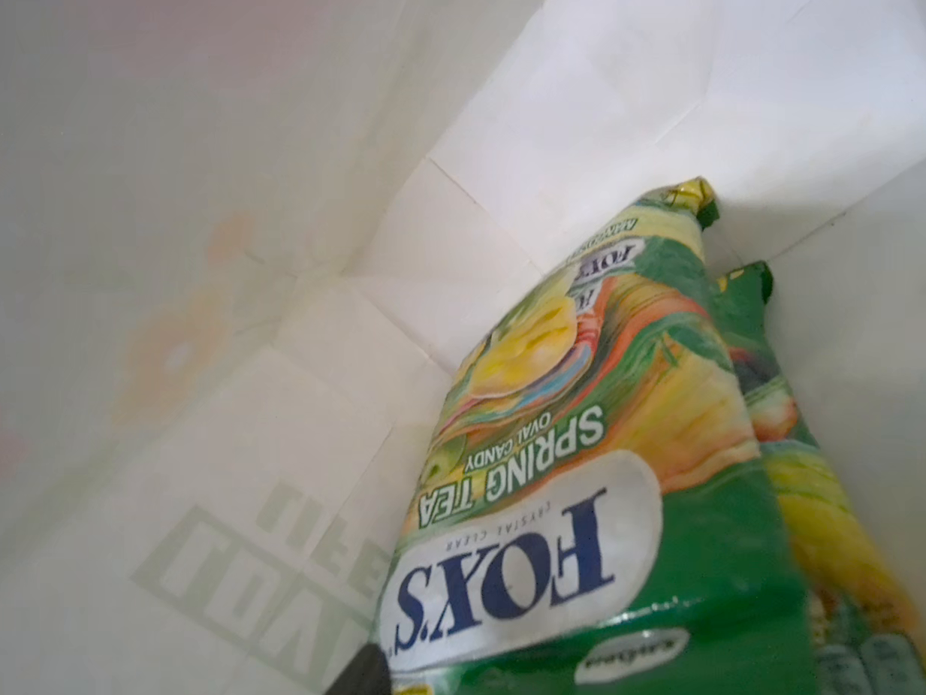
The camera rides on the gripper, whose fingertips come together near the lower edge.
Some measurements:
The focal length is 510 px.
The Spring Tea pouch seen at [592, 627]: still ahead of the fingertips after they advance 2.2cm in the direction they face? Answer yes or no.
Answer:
no
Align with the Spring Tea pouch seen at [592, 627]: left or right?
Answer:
The answer is right.
